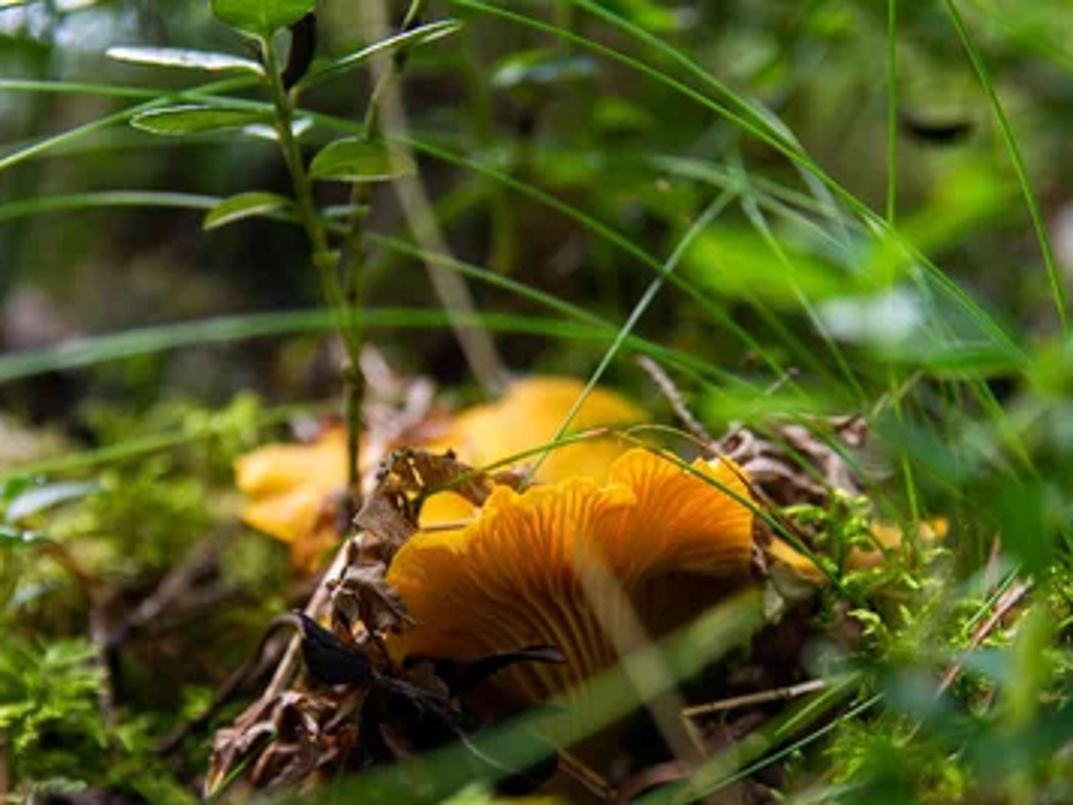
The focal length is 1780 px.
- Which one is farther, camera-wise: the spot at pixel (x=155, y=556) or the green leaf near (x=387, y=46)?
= spot at pixel (x=155, y=556)
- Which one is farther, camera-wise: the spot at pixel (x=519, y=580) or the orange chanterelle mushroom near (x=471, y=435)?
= orange chanterelle mushroom near (x=471, y=435)
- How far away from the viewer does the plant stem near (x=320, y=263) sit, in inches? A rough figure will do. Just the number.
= 9
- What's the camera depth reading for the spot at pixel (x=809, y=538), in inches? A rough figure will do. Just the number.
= 9
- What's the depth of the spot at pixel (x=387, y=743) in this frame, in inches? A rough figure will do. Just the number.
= 8
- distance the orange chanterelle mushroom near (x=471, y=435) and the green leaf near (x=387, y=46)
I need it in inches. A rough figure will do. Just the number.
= 3
